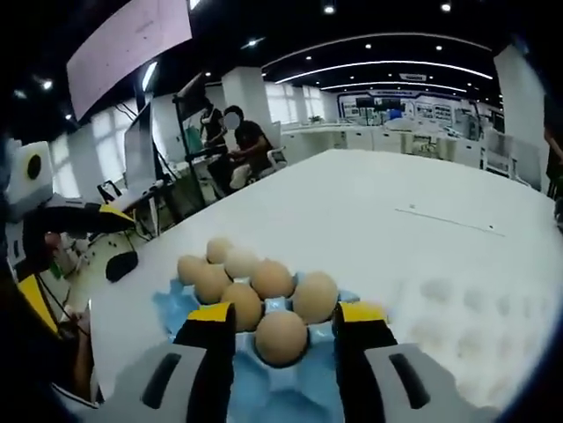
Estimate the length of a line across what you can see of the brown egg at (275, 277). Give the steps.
Real size ≈ 4.1 cm
Endpoints: (250, 280), (291, 276)
Size in the image = √((291 − 250)² + (280 − 276)²) = 41 px
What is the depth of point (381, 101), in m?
4.11
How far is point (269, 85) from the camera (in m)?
4.81
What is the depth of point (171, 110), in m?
3.29
